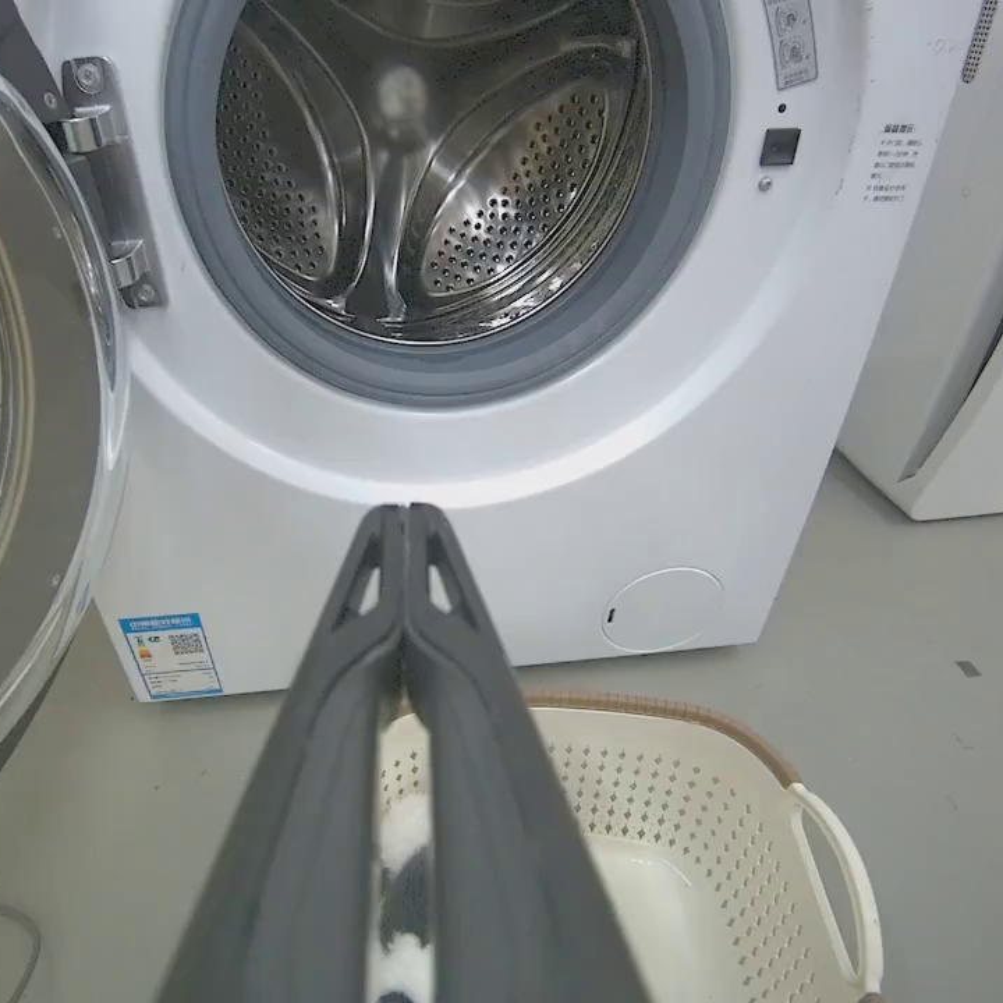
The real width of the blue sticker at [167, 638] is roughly 2.8 in.
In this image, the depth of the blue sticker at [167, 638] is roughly 23.4 in.
